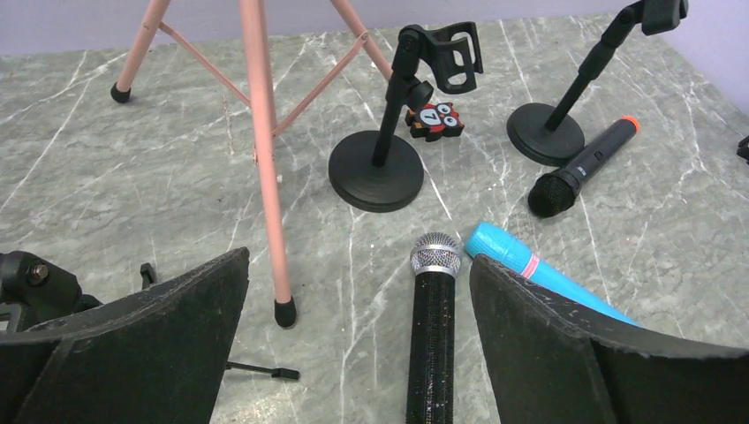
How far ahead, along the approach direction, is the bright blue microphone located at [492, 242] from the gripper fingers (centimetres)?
Roughly 14.3 centimetres ahead of the tips.
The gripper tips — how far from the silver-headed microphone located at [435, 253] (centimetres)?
Looks like 22.6 centimetres.
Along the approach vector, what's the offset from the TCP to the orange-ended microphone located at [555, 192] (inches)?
8.4 inches from the fingertips.
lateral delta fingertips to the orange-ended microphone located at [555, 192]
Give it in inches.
About 8.3 inches right, I think.
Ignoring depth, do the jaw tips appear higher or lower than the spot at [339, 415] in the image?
In the image, the jaw tips appear higher than the spot at [339, 415].
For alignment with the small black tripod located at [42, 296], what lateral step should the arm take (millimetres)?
131 millimetres left, roughly.
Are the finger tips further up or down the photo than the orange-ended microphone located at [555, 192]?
In the photo, the finger tips appear further down.
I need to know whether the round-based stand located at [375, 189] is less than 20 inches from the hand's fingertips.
yes
